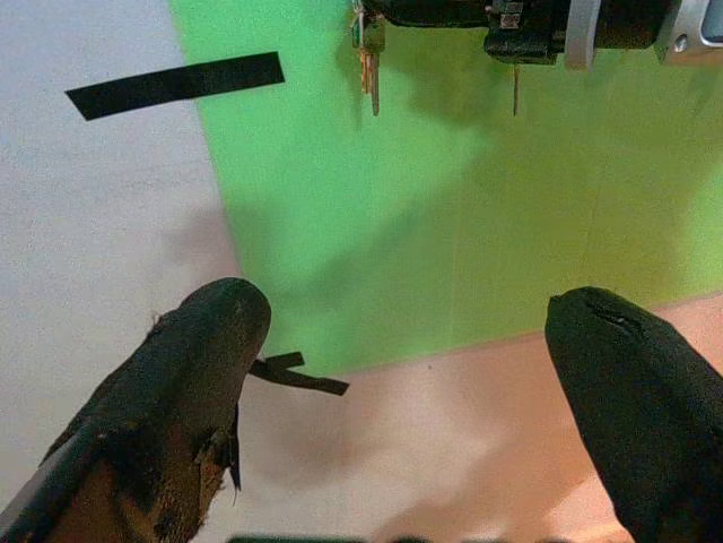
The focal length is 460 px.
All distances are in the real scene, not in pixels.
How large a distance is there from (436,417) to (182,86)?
1.177 ft

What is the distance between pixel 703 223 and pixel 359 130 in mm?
317

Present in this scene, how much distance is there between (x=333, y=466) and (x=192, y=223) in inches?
11.27

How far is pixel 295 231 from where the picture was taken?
0.313 m

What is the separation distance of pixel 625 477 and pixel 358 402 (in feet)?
1.171

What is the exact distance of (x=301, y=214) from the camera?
30.7 centimetres

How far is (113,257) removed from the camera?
0.295m

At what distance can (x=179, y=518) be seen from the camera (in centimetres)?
6.7

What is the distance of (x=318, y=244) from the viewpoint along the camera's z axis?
0.322 meters

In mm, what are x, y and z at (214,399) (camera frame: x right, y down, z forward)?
(-25, 21, 76)

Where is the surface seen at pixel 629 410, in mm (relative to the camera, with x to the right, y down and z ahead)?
(41, 21, 71)

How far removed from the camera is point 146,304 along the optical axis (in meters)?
0.319

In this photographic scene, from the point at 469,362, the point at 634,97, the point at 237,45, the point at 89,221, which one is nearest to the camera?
the point at 237,45

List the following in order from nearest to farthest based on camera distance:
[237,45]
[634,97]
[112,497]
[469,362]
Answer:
[112,497] < [237,45] < [634,97] < [469,362]

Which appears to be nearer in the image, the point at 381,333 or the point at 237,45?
the point at 237,45

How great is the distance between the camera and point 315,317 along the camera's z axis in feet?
1.165

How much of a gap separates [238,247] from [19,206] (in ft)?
0.410

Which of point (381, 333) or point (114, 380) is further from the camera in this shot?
point (381, 333)

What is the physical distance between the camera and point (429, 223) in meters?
0.334

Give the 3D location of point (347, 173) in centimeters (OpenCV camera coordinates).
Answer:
(-1.2, -6.4, 29.9)

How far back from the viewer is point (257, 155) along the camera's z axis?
0.280m

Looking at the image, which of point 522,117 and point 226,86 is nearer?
point 226,86

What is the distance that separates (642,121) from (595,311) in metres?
0.313
